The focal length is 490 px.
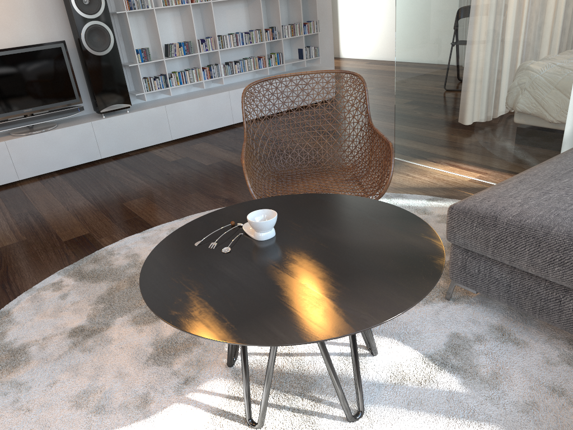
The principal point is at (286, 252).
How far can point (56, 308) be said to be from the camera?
2.13 meters

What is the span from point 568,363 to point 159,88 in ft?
12.6

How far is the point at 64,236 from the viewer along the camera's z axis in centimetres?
283

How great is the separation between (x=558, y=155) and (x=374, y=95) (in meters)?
3.56

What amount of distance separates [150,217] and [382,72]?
4.70 m

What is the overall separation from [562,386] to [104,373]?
148 cm

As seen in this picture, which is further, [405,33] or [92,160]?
[92,160]

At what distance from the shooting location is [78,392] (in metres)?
1.65

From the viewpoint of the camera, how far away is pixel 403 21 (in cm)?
300

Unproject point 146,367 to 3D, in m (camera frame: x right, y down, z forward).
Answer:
(-0.49, 0.40, 1.73)

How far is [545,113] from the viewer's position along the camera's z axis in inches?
98.7

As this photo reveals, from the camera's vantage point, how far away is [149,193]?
3.32 metres

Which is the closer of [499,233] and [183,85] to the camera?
[499,233]

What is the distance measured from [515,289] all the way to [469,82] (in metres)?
1.60

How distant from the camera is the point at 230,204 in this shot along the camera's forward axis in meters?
3.01

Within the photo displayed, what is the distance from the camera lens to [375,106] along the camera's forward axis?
491cm

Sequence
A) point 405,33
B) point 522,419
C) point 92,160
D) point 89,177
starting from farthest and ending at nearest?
point 92,160 → point 89,177 → point 405,33 → point 522,419

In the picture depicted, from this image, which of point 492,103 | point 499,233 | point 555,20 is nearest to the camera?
point 499,233

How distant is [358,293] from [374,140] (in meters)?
1.58

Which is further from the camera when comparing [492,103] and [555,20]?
[492,103]

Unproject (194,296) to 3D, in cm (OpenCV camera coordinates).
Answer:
(-23, 11, 124)

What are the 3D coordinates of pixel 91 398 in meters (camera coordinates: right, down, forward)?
(-0.64, 0.48, 1.62)

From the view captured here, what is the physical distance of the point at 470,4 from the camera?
2622 mm
